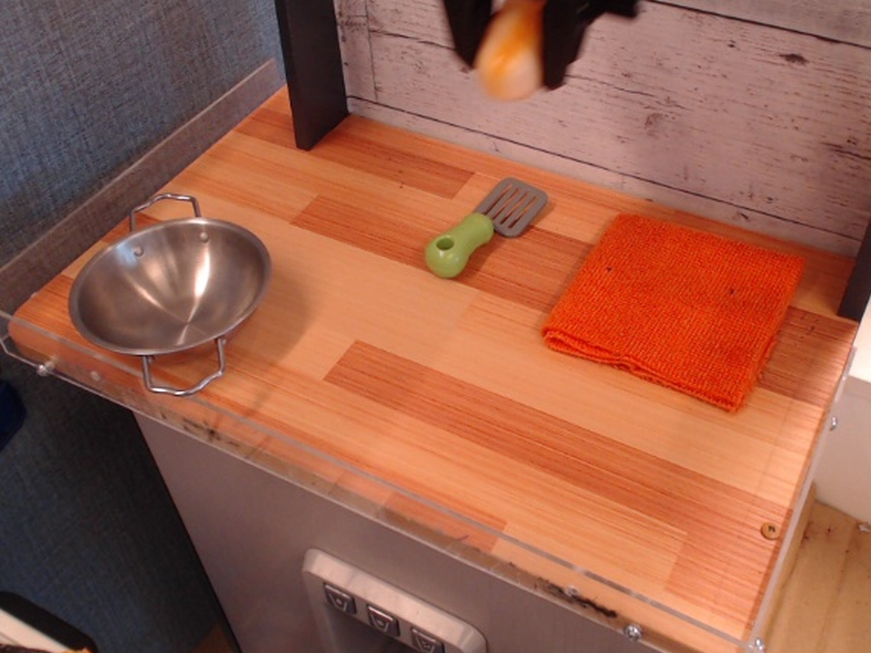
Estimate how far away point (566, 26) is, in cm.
37.7
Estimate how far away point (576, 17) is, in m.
0.37
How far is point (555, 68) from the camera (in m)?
0.40
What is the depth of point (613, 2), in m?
0.37
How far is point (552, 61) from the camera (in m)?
0.39
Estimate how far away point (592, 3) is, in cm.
37.5
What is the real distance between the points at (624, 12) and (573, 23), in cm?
2.1
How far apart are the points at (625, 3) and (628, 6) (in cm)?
0.2
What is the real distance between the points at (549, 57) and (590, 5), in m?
0.03
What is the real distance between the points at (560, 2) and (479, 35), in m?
0.06
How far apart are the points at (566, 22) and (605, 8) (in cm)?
1.7
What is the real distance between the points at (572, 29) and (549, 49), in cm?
1.6
